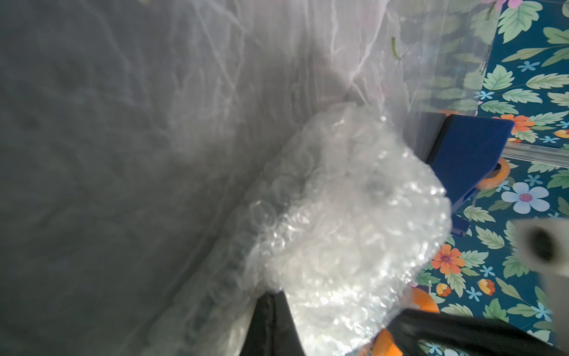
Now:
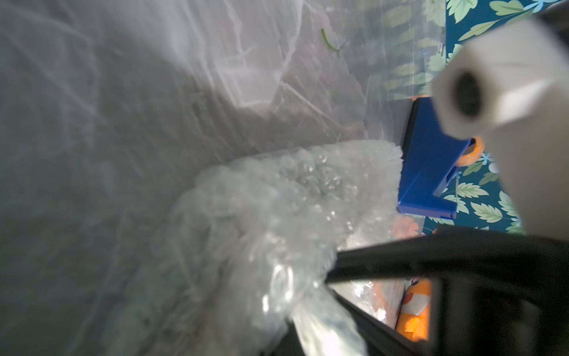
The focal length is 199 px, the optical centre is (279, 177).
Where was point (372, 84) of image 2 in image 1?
[417, 95]
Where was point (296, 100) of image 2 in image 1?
[359, 100]
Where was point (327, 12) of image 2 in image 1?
[401, 21]
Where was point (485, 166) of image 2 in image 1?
[498, 194]
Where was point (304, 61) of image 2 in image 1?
[373, 66]
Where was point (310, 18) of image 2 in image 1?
[387, 26]
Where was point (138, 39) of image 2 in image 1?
[271, 33]
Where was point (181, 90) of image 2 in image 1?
[287, 80]
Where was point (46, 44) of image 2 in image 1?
[218, 30]
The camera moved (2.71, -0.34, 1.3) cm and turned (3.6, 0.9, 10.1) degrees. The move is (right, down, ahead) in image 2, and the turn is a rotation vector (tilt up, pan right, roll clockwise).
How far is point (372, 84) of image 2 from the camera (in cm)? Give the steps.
In image 1: (417, 95)
Lens distortion: small, but non-square pixels can throw off triangulation
Estimated depth ~ 16.4 cm
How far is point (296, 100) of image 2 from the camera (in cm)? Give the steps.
In image 1: (359, 100)
Lens distortion: small
With the camera's turn undone = (359, 100) rotated by (-3.6, -0.9, -10.1) degrees = (340, 102)
Disparity in x = 340 - 296 = 44 px
Pixels from centre = 340 - 279 = 61 px
Depth = (focal length * move right - pixels from centre * move ahead) / disparity = (199 * 2.71 - 61 * 1.3) / 44 = (539.29 - 79.3) / 44 = 459.99 / 44 = 10.5 cm
